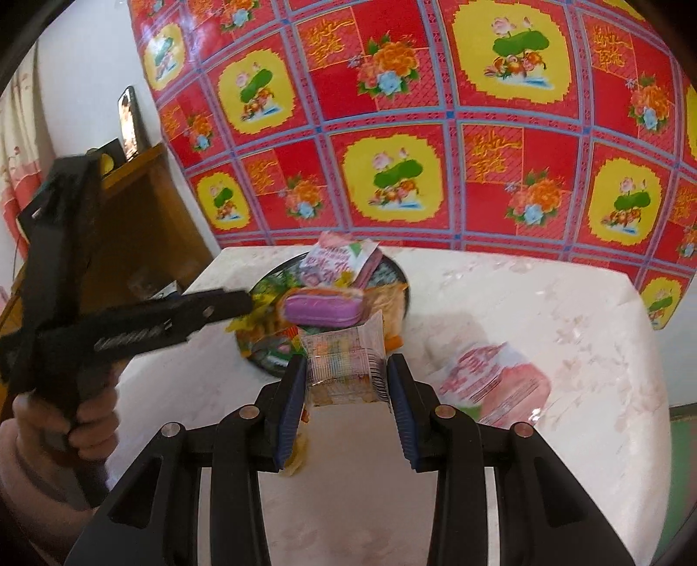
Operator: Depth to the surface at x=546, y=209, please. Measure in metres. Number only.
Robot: 0.23
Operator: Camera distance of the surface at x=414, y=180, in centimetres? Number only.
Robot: 27
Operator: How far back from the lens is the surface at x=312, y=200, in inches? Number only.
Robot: 14
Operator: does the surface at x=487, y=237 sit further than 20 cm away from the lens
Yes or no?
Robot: yes
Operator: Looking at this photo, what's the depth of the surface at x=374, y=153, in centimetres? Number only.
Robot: 27
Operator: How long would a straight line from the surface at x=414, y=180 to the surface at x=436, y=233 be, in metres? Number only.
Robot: 0.07
